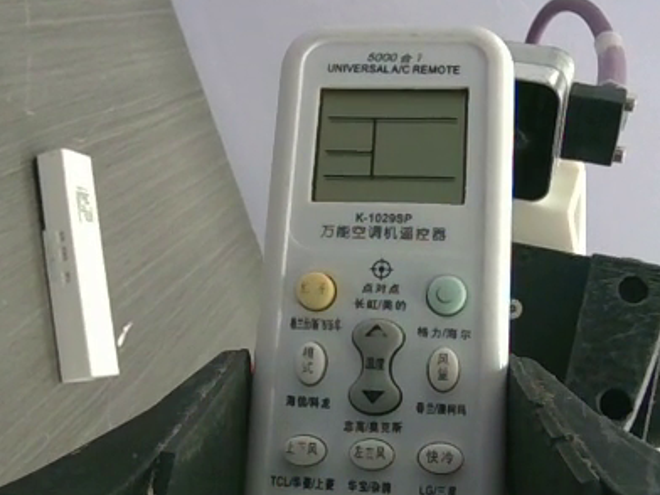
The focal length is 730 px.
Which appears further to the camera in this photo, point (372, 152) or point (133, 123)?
point (133, 123)

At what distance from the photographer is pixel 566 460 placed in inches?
3.45

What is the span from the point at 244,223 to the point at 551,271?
61.5cm

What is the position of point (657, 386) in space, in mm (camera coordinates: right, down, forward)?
(119, 51, 254)

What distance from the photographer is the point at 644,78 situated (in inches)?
27.54

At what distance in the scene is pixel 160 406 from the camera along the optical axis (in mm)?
112

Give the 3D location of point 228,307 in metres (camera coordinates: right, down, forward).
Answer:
(-0.097, 0.058, 0.711)

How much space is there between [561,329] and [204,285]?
51.6 centimetres

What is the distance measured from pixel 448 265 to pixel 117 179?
493 mm

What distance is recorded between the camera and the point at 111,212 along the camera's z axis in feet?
1.88

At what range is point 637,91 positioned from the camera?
2.315 ft

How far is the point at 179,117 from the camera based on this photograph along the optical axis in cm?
71.1

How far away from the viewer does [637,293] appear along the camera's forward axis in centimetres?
18.6

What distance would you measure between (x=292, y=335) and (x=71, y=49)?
501 mm

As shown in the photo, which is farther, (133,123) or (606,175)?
(606,175)

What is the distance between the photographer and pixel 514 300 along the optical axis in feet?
0.66

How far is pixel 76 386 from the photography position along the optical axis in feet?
1.60

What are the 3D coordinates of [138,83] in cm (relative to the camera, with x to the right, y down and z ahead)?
(-16.6, -14.3, 65.5)

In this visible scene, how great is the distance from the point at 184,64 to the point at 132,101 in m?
0.13

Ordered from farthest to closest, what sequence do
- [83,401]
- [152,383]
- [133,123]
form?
[133,123]
[152,383]
[83,401]

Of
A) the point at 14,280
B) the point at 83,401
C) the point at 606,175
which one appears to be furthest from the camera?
the point at 606,175

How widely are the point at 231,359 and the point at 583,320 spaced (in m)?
0.10

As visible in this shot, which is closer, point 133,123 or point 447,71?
point 447,71
